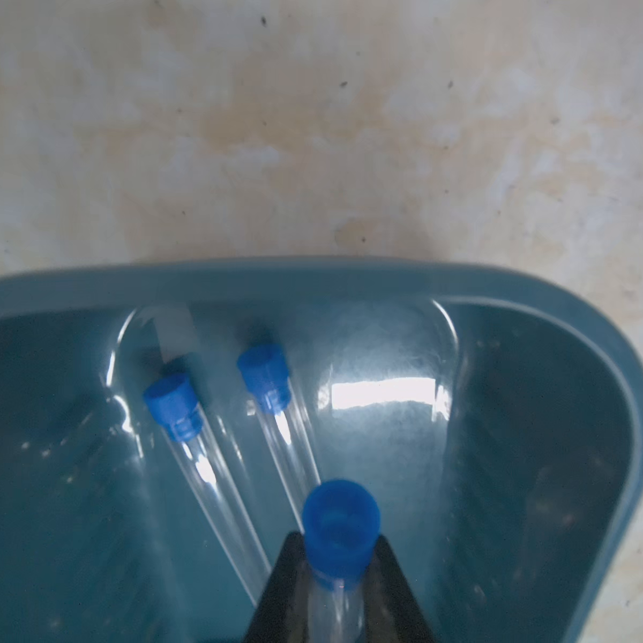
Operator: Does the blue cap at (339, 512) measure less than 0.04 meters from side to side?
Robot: yes
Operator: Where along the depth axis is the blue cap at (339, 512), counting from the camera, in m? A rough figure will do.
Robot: approximately 0.08 meters
